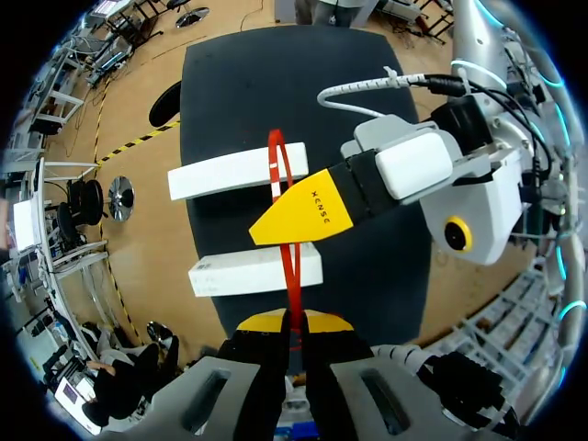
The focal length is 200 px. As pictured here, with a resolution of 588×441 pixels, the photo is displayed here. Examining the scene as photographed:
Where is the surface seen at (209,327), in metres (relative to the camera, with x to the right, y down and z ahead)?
(-0.734, 0.824, 1.326)

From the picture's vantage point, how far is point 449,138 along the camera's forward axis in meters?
0.083

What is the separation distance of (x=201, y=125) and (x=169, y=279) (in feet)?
4.279

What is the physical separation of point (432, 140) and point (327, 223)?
62 mm

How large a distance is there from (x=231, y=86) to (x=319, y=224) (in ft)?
1.710

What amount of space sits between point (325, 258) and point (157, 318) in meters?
1.731

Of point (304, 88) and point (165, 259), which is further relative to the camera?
point (165, 259)

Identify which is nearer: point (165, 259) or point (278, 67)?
point (278, 67)

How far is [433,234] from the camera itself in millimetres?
135

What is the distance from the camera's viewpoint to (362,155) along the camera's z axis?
73mm

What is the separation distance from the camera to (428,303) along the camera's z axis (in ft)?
4.852

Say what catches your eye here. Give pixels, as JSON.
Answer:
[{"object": "red tape", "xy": [275, 165]}]

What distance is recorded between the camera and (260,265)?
0.366 metres

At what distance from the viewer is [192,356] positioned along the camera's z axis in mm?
1372

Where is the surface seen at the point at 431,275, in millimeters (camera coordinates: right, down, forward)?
(1195, 432, 1422)

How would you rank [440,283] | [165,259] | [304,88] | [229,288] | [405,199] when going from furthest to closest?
[440,283] > [165,259] > [304,88] > [229,288] > [405,199]

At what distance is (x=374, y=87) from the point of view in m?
0.126

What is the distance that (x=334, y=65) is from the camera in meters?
0.406
